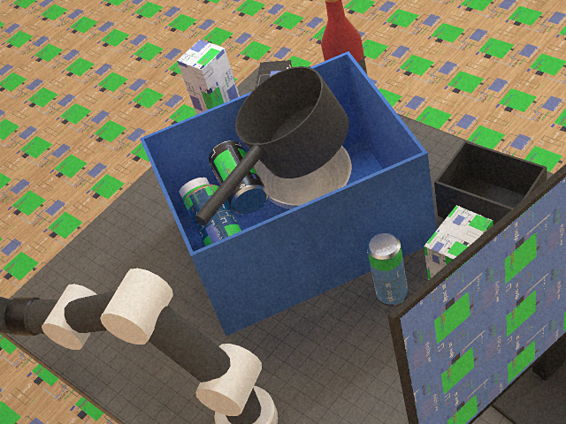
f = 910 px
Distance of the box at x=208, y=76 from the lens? Roughly 1.72m.
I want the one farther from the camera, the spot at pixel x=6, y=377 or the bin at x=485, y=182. The spot at pixel x=6, y=377.
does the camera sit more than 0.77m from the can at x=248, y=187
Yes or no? Yes.
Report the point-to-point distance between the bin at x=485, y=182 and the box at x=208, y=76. Roughly 0.55m.
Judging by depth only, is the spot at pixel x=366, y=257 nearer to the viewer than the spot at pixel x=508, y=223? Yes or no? No.
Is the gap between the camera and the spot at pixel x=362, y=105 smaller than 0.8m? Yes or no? No.
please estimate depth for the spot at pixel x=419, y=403 Roughly 1.08m.
